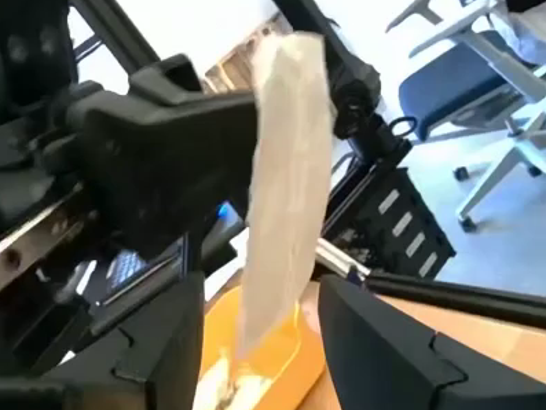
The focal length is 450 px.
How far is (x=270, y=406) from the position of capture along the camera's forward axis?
0.411 m

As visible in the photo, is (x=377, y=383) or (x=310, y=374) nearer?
(x=377, y=383)

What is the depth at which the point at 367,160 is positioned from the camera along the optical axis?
725 millimetres

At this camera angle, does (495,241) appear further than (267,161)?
Yes

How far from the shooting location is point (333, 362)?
0.315ft

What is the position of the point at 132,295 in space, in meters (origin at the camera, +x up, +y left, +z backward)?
(-0.160, 0.250, -0.765)

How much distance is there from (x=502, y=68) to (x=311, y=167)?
1446mm

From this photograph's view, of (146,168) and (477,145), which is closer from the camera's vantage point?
(146,168)

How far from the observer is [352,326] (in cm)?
8.6

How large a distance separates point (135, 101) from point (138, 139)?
0.072ft

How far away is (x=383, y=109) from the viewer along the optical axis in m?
0.723

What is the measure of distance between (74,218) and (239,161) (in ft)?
0.190

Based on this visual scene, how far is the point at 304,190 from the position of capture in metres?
0.128

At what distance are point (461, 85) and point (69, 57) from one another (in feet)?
5.092

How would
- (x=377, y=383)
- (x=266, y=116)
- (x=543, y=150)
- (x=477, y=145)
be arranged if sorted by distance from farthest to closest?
(x=477, y=145) > (x=543, y=150) > (x=266, y=116) > (x=377, y=383)

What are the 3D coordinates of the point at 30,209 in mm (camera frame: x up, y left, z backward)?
(-1, 73, -126)

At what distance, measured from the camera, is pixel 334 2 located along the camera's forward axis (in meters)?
3.203

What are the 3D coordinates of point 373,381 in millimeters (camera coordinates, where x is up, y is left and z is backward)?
(-31, -17, -78)

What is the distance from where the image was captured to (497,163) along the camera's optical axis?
182.9 centimetres

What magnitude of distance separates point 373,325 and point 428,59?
1957mm

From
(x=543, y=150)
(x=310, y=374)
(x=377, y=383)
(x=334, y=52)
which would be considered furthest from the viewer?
(x=543, y=150)

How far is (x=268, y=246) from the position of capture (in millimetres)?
124

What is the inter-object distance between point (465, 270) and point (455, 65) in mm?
724
